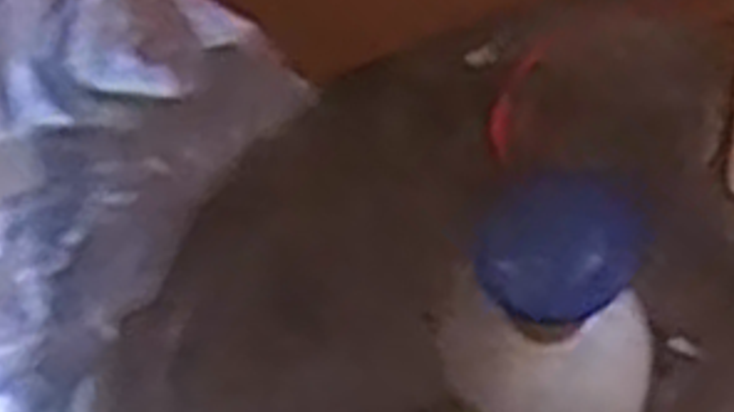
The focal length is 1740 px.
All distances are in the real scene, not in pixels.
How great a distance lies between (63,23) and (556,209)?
0.16 metres

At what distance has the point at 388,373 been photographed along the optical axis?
80.7cm

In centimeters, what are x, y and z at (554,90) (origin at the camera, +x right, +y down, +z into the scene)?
(9.2, -5.7, 84.8)

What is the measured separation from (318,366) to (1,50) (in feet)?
1.03

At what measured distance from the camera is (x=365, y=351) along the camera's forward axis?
0.81 m

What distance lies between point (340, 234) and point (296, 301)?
0.131 ft

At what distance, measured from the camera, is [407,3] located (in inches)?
33.30

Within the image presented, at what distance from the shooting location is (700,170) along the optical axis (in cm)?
83.1

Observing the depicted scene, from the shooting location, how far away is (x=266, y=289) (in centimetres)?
83.0

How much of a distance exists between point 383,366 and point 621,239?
273mm

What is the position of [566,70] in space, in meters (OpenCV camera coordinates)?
(0.098, -0.067, 0.852)

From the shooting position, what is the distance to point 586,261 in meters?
0.55

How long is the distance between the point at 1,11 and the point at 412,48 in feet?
1.14

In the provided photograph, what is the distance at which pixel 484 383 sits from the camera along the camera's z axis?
59.7cm

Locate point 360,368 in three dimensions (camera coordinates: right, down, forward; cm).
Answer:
(-0.3, 7.5, 80.9)

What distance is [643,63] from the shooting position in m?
0.86

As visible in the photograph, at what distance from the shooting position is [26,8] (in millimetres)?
541

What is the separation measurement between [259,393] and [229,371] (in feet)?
0.06
